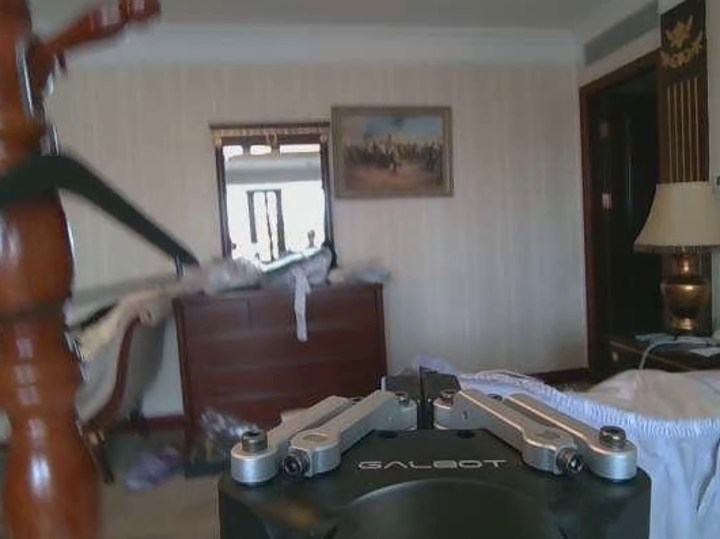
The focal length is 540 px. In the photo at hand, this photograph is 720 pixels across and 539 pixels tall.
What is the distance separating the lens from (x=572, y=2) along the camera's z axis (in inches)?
126.70

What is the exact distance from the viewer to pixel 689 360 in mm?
2102

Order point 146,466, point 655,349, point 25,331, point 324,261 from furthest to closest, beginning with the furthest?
point 324,261 → point 146,466 → point 655,349 → point 25,331

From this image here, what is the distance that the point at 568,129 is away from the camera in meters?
3.755

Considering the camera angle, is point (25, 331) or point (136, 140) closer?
point (25, 331)

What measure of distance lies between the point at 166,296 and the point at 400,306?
4.970ft

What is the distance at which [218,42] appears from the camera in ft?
11.204

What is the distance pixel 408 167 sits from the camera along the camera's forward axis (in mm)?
3614

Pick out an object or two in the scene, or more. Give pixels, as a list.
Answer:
- black clothes hanger (61, 174)

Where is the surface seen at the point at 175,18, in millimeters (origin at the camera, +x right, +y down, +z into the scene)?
(-1099, -1507, 3222)

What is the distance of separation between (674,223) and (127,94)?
125.38 inches

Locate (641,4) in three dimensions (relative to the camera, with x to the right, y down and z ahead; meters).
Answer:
(1.636, -1.539, 2.979)

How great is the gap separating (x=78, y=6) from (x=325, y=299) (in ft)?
6.997

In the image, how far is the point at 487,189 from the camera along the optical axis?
370.7cm

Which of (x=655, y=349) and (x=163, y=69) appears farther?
(x=163, y=69)

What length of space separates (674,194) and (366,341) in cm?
178.7

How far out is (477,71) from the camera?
364.6 centimetres

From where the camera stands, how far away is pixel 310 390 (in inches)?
122.69
